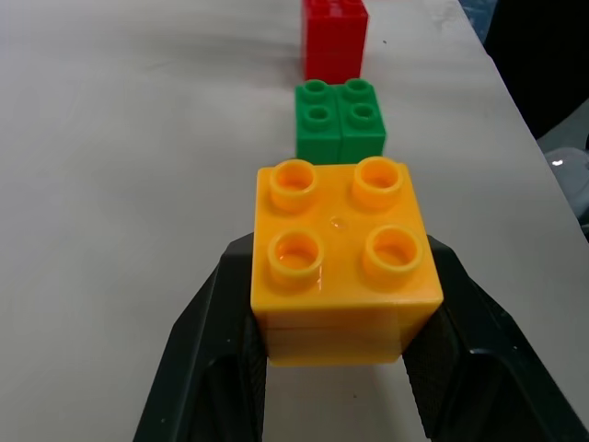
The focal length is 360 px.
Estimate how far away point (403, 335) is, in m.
0.072
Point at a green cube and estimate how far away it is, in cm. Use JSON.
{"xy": [361, 120], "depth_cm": 13.5}
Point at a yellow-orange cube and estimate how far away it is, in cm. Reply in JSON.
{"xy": [346, 289], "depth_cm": 6.4}
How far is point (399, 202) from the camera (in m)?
0.074
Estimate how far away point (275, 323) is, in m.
0.068
